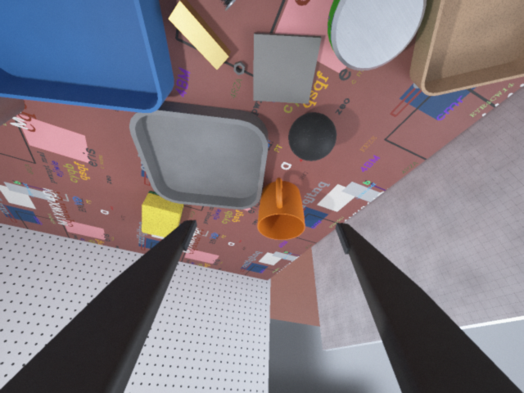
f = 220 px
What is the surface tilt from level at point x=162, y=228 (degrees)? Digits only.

0

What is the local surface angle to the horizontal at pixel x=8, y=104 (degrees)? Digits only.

90

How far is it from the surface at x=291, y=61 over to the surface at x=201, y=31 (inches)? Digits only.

4

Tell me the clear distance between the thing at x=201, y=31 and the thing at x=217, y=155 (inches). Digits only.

2

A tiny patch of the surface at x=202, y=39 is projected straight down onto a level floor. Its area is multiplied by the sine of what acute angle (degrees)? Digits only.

90

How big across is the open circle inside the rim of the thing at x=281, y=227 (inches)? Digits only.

3

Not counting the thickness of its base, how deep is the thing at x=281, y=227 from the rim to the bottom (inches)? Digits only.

3

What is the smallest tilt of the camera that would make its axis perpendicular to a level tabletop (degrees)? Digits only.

49

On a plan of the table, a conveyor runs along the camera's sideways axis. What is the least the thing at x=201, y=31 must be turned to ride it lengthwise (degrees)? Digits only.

48

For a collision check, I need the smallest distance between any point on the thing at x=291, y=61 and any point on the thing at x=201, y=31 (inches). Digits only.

1

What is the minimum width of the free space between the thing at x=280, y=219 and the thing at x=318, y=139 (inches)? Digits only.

2

